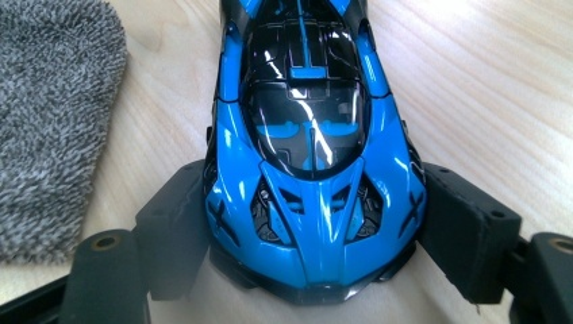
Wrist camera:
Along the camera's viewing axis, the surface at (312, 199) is 7.3 centimeters out.
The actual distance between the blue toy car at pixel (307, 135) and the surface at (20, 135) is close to 12.5 centimeters.
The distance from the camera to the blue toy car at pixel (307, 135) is 7.9 centimeters.
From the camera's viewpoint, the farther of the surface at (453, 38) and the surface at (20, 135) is the surface at (453, 38).
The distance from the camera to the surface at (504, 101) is 13.3 centimeters.
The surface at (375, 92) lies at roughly 8.7 centimeters from the camera.
